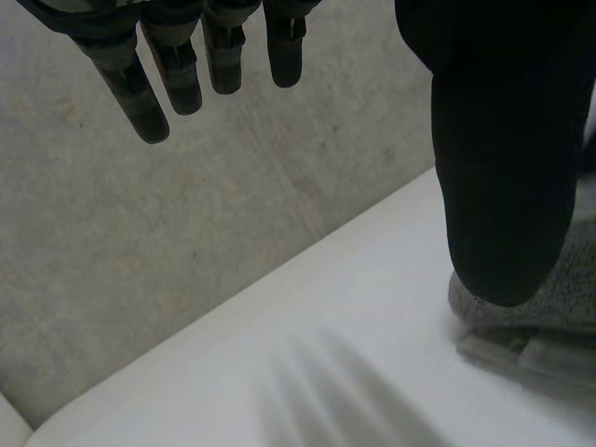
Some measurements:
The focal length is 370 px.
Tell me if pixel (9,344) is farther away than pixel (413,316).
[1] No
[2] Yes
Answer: [2] Yes
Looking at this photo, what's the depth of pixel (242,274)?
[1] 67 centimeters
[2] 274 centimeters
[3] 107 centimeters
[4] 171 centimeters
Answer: [1] 67 centimeters
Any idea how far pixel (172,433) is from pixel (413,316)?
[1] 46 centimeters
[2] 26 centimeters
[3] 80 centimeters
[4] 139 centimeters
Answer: [2] 26 centimeters
